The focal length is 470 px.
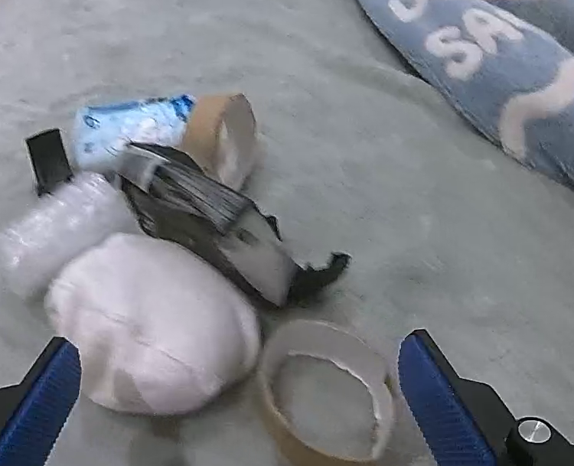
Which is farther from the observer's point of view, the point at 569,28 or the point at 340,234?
the point at 569,28

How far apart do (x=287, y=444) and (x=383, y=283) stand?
0.086m

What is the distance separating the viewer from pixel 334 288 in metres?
0.198

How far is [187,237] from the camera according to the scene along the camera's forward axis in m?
0.162

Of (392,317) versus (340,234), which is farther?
(340,234)

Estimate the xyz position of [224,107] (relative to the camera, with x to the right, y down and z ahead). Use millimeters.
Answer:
(-28, -58, 210)

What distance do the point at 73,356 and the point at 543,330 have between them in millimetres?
186

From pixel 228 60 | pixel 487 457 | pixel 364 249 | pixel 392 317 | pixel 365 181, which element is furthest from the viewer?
pixel 228 60

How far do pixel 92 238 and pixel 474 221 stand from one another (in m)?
0.183

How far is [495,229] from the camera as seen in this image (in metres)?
0.227

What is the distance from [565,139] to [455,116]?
0.272 ft

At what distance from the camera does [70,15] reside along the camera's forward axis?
1.355 ft

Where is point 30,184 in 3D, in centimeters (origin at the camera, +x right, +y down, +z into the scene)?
(-14.1, -2.6, 23.1)

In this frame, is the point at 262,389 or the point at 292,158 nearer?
the point at 262,389

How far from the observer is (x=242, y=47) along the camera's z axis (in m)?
0.356

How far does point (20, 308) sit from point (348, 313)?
138 mm

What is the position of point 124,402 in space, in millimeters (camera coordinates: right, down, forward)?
(-51, 55, 138)

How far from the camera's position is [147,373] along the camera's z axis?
135mm

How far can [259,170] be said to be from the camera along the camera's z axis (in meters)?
0.249

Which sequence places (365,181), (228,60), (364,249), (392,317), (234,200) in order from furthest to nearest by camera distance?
(228,60) → (365,181) → (364,249) → (392,317) → (234,200)

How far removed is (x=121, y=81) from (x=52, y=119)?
2.40 inches

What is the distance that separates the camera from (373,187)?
0.800 feet

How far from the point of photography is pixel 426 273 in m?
0.206
